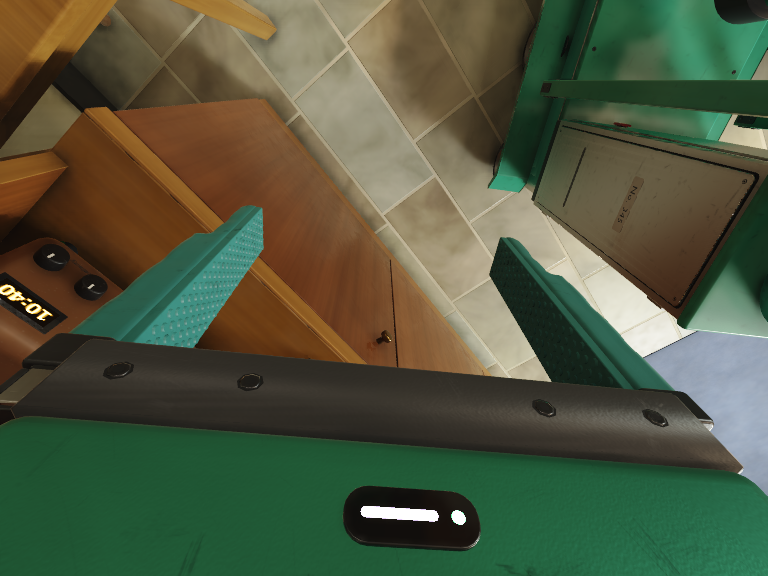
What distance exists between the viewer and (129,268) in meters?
0.47

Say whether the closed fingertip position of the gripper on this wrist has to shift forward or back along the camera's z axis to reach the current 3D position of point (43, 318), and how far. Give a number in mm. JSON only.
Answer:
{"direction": "forward", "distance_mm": 163}

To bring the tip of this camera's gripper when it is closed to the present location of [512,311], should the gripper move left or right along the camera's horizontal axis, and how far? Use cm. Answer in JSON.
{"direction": "right", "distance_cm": 6.3}

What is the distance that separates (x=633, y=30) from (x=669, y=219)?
54.1 cm

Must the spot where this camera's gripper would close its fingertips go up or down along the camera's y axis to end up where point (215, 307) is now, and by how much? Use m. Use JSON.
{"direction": "down", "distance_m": 0.033}

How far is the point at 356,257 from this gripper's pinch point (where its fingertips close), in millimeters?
668

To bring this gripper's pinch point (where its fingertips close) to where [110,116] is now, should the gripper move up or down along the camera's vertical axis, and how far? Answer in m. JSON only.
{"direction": "up", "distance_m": 0.164}

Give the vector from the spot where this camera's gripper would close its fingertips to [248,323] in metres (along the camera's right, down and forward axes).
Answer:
(-0.186, 0.074, 0.309)

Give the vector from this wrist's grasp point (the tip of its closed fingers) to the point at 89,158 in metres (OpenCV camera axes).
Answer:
(-0.323, -0.118, 0.203)

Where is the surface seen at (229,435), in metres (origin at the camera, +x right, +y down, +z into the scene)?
(-0.025, 0.024, 0.060)

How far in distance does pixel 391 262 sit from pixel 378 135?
36.9cm

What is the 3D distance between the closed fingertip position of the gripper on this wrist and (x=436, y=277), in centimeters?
110.3

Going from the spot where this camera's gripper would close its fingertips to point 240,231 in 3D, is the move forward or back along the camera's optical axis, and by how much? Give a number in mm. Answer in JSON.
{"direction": "back", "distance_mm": 42}

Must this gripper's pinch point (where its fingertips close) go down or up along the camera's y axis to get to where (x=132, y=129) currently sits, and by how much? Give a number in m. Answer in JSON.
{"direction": "up", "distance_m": 0.161}

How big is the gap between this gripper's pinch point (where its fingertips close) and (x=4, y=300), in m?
0.39

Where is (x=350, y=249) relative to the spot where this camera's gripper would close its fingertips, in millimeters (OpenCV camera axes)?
(-77, -64, 660)

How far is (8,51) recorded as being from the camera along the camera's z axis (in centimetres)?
38.0

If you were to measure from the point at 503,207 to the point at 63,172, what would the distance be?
1.07 metres

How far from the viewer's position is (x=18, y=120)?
1.674 feet

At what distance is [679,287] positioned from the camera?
47.6 cm
